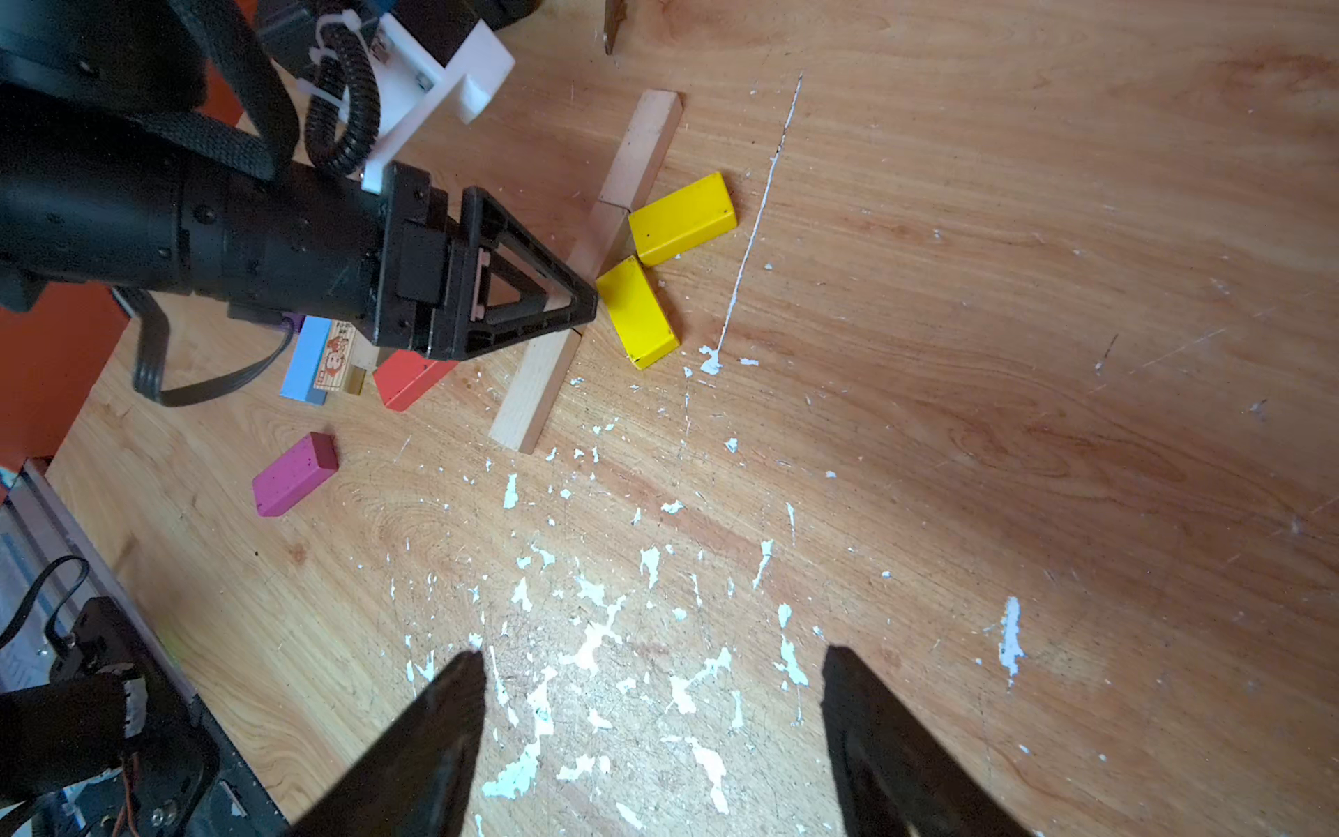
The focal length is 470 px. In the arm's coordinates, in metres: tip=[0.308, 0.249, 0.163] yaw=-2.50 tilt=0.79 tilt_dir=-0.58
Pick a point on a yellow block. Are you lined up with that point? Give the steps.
Yellow block: at (690, 216)
Where the gripper would land, going straight down: (757, 602)
Error right in the picture ≈ -0.025 m
Error up in the picture ≈ 0.195 m
Picture right, in the arm's axes = (cos(yaw), sin(yaw)) = (cos(-2.50), sin(-2.50)) = (-0.801, -0.598)
Picture up, in the arm's axes = (-sin(yaw), cos(yaw)) = (0.598, -0.801)
Move = error right * picture right + error up * picture up = -0.025 * (-0.801, -0.598) + 0.195 * (0.598, -0.801) = (0.137, -0.141) m
Goal = tip + move = (0.308, 0.249) + (0.137, -0.141) = (0.445, 0.108) m
Length of the move = sqrt(0.137^2 + (-0.141)^2) = 0.197 m
Lined up (within 0.02 m)? 0.197 >= 0.02, so no
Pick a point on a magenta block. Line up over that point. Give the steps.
Magenta block: at (309, 463)
Where the gripper would land, going straight down: (757, 602)
Error right in the picture ≈ -0.299 m
Error up in the picture ≈ 0.074 m
Picture right, in the arm's axes = (cos(yaw), sin(yaw)) = (cos(-2.50), sin(-2.50)) = (-0.801, -0.598)
Picture up, in the arm's axes = (-sin(yaw), cos(yaw)) = (0.598, -0.801)
Move = error right * picture right + error up * picture up = -0.299 * (-0.801, -0.598) + 0.074 * (0.598, -0.801) = (0.284, 0.120) m
Goal = tip + move = (0.308, 0.249) + (0.284, 0.120) = (0.592, 0.369) m
Length of the move = sqrt(0.284^2 + 0.120^2) = 0.308 m
Lined up before the move (within 0.02 m)? 0.308 >= 0.02, so no
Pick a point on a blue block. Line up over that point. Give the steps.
Blue block: at (300, 379)
Where the gripper would land, going straight down: (757, 602)
Error right in the picture ≈ -0.327 m
Error up in the picture ≈ 0.134 m
Picture right, in the arm's axes = (cos(yaw), sin(yaw)) = (cos(-2.50), sin(-2.50)) = (-0.801, -0.598)
Picture up, in the arm's axes = (-sin(yaw), cos(yaw)) = (0.598, -0.801)
Move = error right * picture right + error up * picture up = -0.327 * (-0.801, -0.598) + 0.134 * (0.598, -0.801) = (0.342, 0.088) m
Goal = tip + move = (0.308, 0.249) + (0.342, 0.088) = (0.650, 0.337) m
Length of the move = sqrt(0.342^2 + 0.088^2) = 0.353 m
Lined up before the move (within 0.02 m)? 0.353 >= 0.02, so no
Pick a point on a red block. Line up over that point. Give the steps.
Red block: at (406, 376)
Where the gripper would land, going straight down: (757, 602)
Error right in the picture ≈ -0.222 m
Error up in the picture ≈ 0.125 m
Picture right, in the arm's axes = (cos(yaw), sin(yaw)) = (cos(-2.50), sin(-2.50)) = (-0.801, -0.598)
Picture up, in the arm's axes = (-sin(yaw), cos(yaw)) = (0.598, -0.801)
Move = error right * picture right + error up * picture up = -0.222 * (-0.801, -0.598) + 0.125 * (0.598, -0.801) = (0.253, 0.033) m
Goal = tip + move = (0.308, 0.249) + (0.253, 0.033) = (0.561, 0.282) m
Length of the move = sqrt(0.253^2 + 0.033^2) = 0.255 m
Lined up before the move (within 0.02 m)? 0.255 >= 0.02, so no
